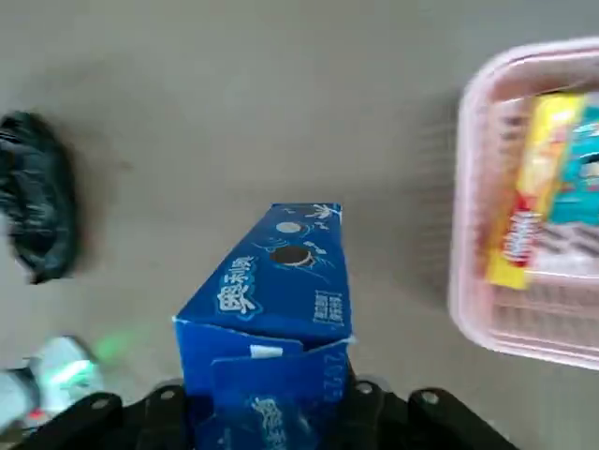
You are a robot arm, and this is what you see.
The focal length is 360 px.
How far back from the lens is the packet seen at x=274, y=302?
(a) 11 cm
(b) 19 cm
a
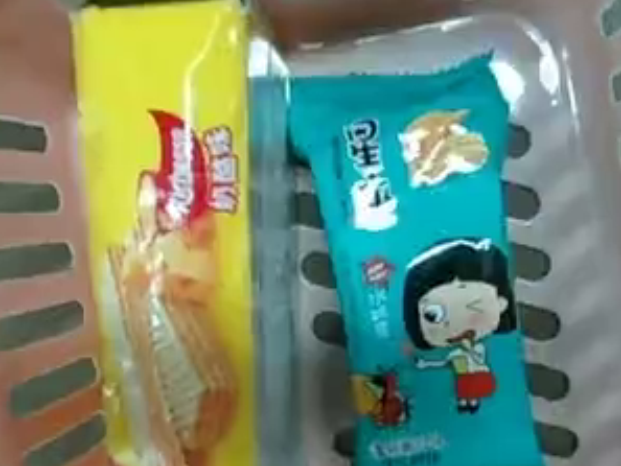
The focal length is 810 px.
How far back from the lens is the yellow packet seen at x=180, y=429?
(a) 26 cm
(b) 78 cm
(c) 45 cm
(d) 15 cm
d
